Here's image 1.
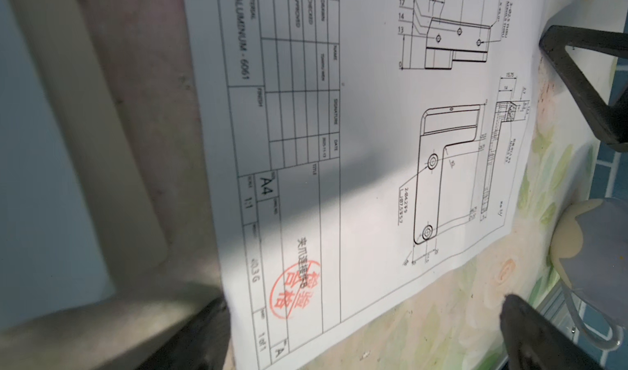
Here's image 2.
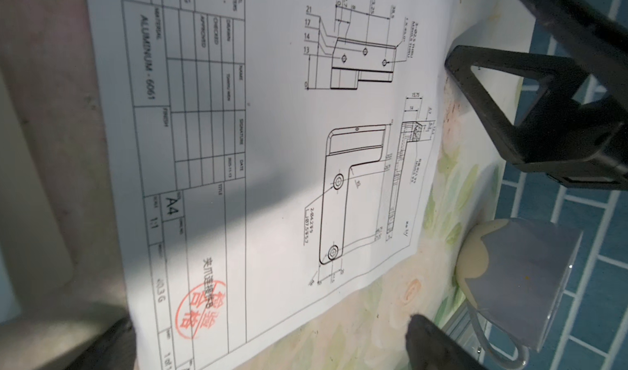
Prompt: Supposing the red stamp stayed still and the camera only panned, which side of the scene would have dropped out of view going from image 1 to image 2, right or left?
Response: Left.

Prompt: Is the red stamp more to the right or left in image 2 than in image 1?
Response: Left.

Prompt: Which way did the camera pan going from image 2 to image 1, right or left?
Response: Left.

